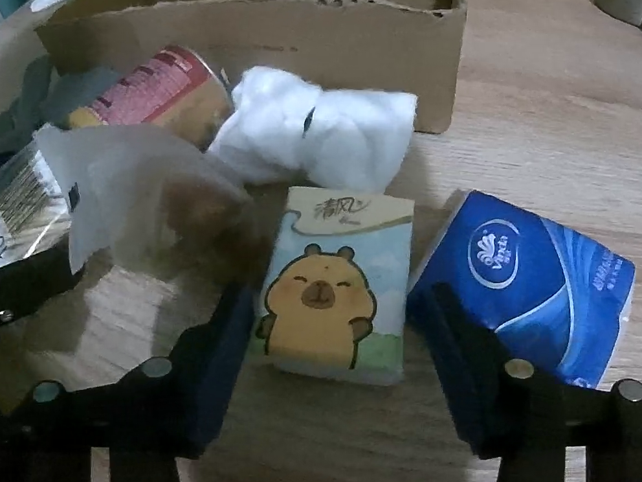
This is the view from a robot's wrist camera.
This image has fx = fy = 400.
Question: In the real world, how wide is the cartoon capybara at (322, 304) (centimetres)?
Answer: Roughly 3.3 cm

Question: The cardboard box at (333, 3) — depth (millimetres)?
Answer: Roughly 144 mm

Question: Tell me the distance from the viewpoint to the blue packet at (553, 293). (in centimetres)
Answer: Roughly 11.5 cm

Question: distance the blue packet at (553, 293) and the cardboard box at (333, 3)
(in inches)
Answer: Roughly 5.2 in

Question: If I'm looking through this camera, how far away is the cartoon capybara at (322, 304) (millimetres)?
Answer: Roughly 114 mm

